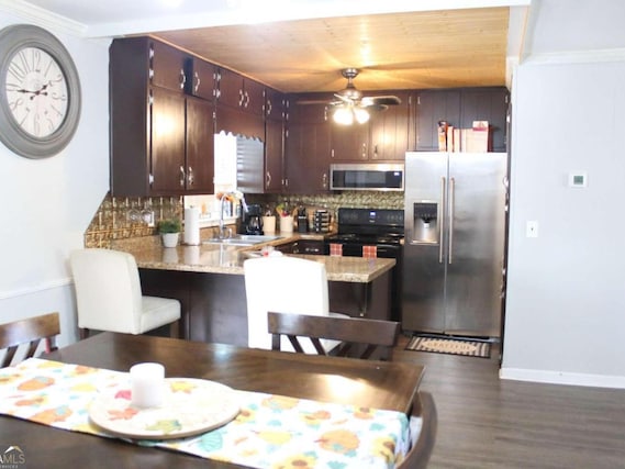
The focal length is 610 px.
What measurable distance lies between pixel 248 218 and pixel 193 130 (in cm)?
186

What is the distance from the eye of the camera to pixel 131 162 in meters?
4.01

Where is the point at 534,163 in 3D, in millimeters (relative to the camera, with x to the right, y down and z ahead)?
(1525, -491, 4200)

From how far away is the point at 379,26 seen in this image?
12.0 feet

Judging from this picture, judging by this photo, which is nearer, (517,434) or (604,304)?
(517,434)

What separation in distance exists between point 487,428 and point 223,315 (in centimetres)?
172

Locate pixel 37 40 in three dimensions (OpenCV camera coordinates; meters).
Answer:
(-1.54, -1.09, 3.41)

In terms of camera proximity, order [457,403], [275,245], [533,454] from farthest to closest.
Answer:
1. [275,245]
2. [457,403]
3. [533,454]

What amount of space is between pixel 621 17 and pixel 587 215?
4.34ft

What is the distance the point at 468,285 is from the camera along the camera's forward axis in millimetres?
5476

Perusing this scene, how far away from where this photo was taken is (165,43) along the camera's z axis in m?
4.07

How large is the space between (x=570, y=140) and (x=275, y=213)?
343 centimetres

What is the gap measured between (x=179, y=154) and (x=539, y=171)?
98.8 inches

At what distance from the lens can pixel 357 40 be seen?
3.96 m

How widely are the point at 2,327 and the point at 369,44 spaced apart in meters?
2.95

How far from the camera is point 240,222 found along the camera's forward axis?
6.13m

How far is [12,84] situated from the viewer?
3.26 metres

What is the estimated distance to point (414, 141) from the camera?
5.97m

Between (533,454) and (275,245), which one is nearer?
(533,454)

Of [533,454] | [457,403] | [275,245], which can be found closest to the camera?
[533,454]

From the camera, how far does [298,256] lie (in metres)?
3.90

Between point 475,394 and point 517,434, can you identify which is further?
point 475,394

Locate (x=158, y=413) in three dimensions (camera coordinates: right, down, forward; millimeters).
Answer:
(-382, 444, 1509)
